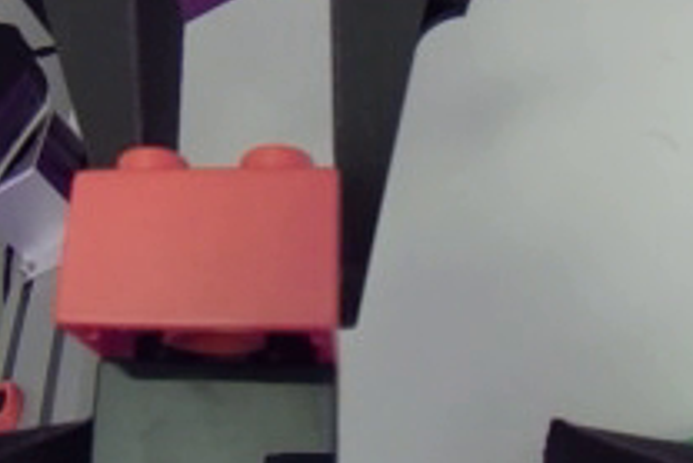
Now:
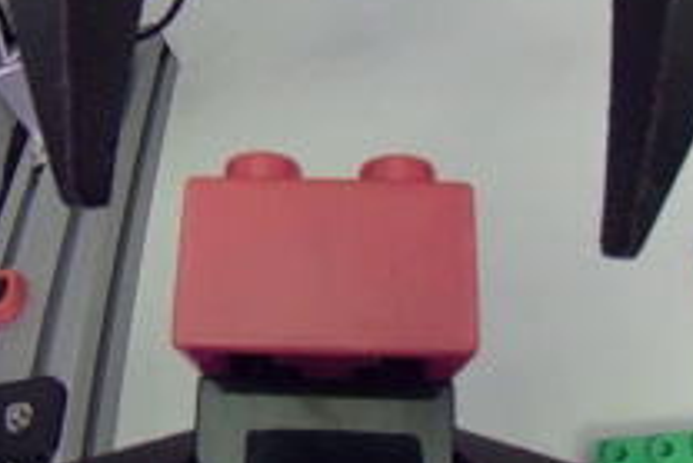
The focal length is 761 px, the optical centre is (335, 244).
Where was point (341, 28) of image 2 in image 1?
[293, 109]
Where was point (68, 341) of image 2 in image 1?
hidden
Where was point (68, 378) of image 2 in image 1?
out of view
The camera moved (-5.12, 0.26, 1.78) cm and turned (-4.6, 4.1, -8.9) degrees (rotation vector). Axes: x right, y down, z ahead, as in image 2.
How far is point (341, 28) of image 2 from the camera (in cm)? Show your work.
In image 1: (293, 109)
Lens distortion: small
Without the rotation = (293, 109) rotated by (4.6, -4.1, 8.9) degrees = (264, 35)
Shift in x = 264 − 341 = -77 px
Pixels from centre = 264 − 335 = -71 px
Depth = (focal length × move right − pixels from centre × move ahead) / shift = (761 × (-5.12) − (-71) × 1.78) / (-77) = (-3896.32 − (-126.38)) / (-77) = -3769.94 / (-77) = 49.0 cm
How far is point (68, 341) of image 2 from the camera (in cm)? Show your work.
In image 1: hidden, so can't triangulate
Estimated depth ≈ 32.6 cm
